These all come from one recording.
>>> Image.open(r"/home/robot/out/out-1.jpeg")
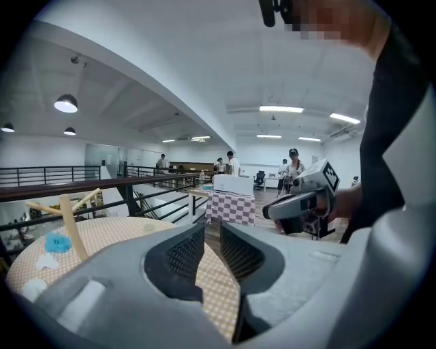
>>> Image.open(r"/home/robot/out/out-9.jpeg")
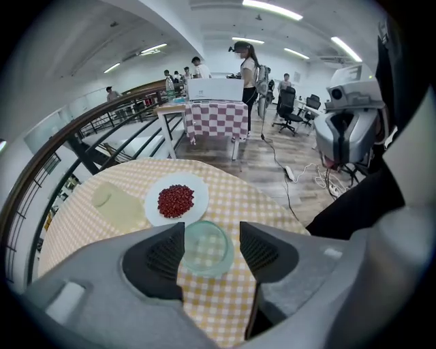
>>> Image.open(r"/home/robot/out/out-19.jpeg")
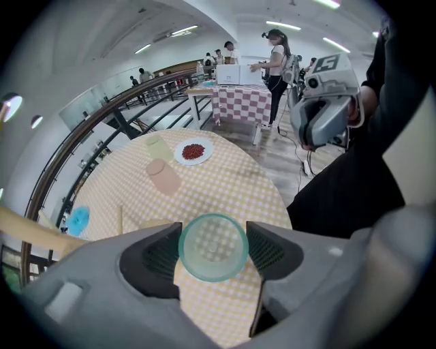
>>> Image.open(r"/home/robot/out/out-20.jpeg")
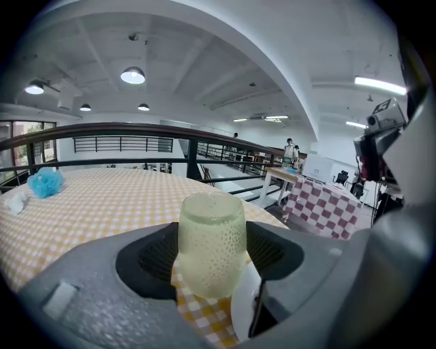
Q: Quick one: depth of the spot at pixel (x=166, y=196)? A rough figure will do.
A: 0.3 metres
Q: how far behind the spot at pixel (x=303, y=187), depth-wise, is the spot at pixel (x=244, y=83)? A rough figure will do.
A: 2.4 metres
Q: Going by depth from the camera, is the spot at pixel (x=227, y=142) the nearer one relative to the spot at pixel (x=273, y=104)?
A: Yes
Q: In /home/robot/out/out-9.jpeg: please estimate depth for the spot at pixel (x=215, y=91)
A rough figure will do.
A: 1.0 metres
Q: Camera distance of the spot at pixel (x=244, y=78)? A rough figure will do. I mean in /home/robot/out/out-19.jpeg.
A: 1.0 metres
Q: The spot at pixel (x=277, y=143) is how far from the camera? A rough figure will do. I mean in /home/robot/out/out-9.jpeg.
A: 1.9 metres
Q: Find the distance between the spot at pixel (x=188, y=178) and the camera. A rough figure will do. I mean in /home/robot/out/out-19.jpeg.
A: 0.3 metres
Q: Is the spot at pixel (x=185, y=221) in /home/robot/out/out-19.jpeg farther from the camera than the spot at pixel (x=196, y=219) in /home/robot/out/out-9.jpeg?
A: Yes
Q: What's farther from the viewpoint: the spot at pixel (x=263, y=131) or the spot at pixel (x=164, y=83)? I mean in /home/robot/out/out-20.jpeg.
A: The spot at pixel (x=263, y=131)
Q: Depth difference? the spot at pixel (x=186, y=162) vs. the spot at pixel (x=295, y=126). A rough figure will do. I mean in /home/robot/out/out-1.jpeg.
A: 2.2 metres
